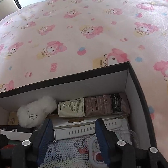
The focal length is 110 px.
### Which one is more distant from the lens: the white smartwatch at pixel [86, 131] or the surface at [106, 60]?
The surface at [106, 60].

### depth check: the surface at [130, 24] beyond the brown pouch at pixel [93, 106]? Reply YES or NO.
YES.

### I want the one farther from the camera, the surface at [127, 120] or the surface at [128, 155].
The surface at [127, 120].

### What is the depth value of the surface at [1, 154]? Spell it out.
Six centimetres.

